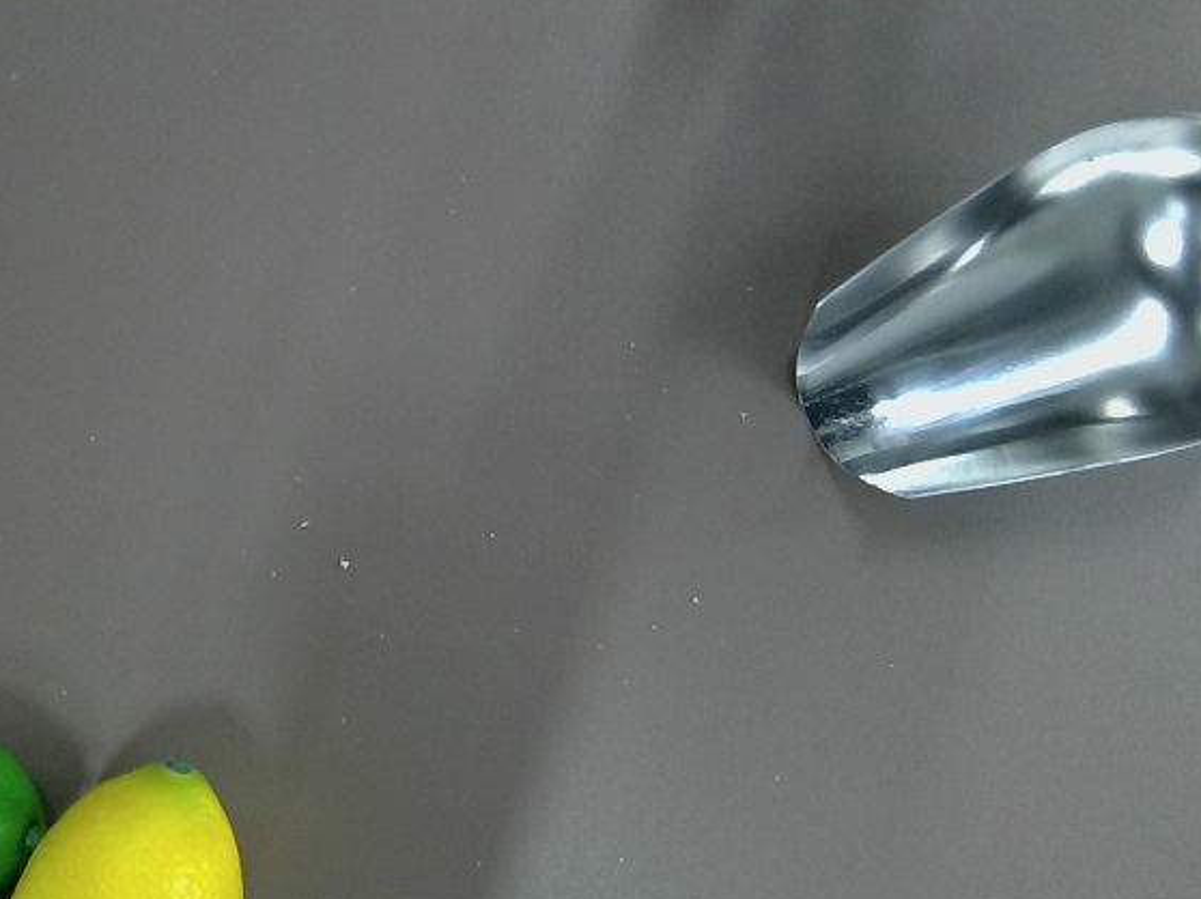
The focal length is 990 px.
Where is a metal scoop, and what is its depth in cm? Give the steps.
Location: (1019, 343)
Edges: (987, 187), (1039, 475)
Size in the image = √((1039 - 987)² + (475 - 187)²) = 293 px
Actual size ≈ 9.3 cm
Distance from the camera = focal length · actual size / size in the image = 990 · 9.3 / 293 = 31.4 cm
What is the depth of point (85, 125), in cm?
36.3
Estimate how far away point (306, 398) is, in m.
0.347
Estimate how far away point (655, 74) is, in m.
0.347
